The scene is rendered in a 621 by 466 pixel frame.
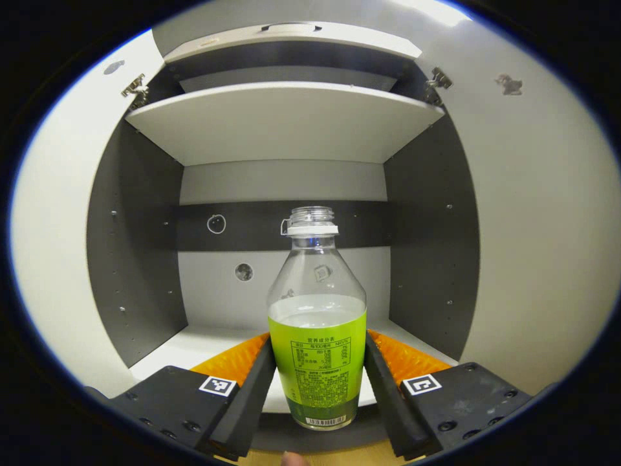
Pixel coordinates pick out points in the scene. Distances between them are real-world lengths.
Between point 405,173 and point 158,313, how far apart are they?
56.6 centimetres

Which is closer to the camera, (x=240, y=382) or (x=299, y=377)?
(x=240, y=382)

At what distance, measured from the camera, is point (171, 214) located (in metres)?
0.374

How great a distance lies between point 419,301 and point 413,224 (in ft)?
0.524

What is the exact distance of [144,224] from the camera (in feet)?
0.908

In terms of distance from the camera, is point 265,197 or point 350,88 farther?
point 265,197

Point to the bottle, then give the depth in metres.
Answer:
[317,323], 0.096 metres

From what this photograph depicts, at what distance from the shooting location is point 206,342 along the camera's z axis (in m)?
0.322

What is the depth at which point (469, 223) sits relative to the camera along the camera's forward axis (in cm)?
20.3

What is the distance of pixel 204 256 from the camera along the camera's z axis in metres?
0.391

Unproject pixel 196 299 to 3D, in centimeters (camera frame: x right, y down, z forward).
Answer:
(-24.7, 16.1, 37.8)

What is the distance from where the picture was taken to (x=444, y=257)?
0.254m

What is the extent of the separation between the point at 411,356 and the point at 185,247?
447mm

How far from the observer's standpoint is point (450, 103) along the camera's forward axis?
0.184m

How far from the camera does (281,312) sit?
0.104 m

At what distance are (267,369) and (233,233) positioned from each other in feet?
1.137

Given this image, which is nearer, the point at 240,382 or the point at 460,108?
the point at 240,382

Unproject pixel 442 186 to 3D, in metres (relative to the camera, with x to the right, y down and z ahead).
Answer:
(0.195, -0.079, 0.256)
